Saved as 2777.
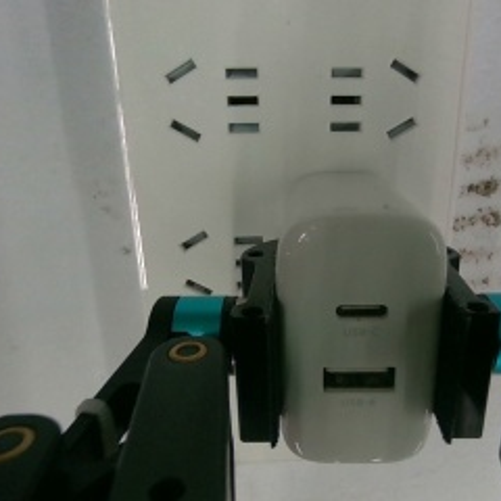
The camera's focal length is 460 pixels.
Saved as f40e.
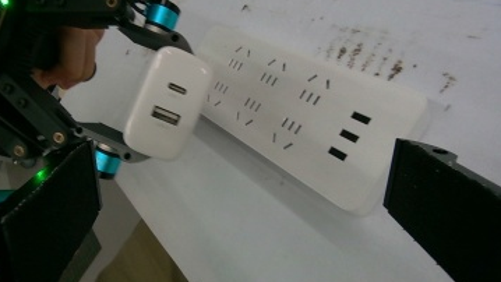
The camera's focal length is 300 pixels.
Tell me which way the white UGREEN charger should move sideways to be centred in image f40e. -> right
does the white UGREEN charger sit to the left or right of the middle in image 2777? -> right
